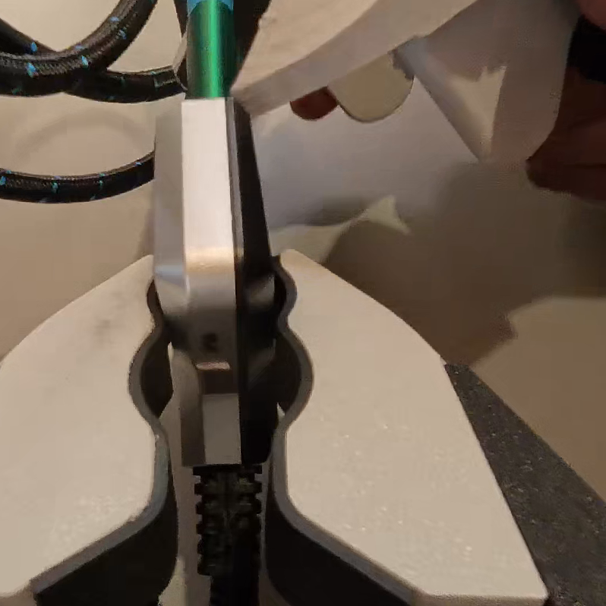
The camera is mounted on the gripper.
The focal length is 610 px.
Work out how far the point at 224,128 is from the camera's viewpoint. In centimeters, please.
I'd say 10.1 centimeters.
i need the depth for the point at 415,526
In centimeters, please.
Close to 7.3 centimeters.
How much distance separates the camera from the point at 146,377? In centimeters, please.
Somewhere near 9.5 centimeters.
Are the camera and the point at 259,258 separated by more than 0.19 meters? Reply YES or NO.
NO.
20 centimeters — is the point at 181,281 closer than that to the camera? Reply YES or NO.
YES.
